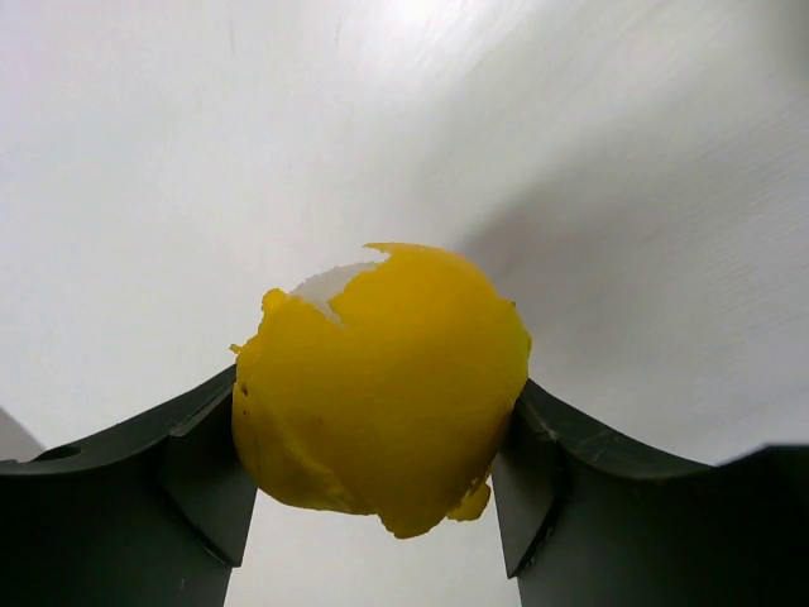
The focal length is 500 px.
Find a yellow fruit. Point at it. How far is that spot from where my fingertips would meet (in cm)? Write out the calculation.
Where the fingertips would meet: pixel (377, 364), depth ≈ 14.9 cm
Yellow fruit: pixel (383, 373), depth ≈ 9.3 cm
Forward = object depth - fingertip depth = 9.3 - 14.9 = -5.6 cm
Right of the fingertips ≈ 0.3 cm
Down from the fingertips ≈ -0.5 cm
Distance = √(forward² + right² + down²) = √((-5.6)² + 0.3² + (-0.5)²) = 5.6 cm
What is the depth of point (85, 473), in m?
0.062
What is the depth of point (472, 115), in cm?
21.3
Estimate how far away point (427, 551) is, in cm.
36.4
